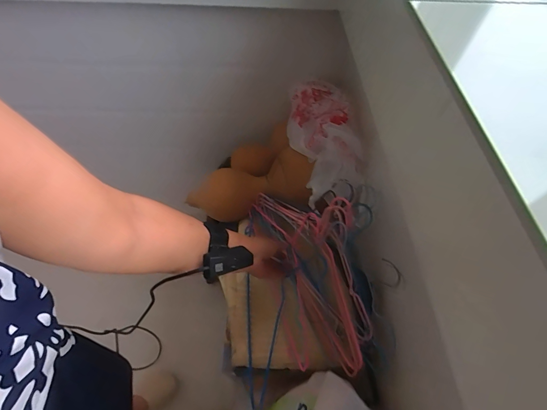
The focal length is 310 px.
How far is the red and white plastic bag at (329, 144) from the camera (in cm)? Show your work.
Opposite edges: (302, 83), (333, 189)
Real size: about 24.5 cm
Size in the image = sqrt((333 - 302)^2 + (189 - 83)^2) = 110 px
Depth = focal length * real size / size in the image = 310 * 24.5 / 110 = 69.0 cm
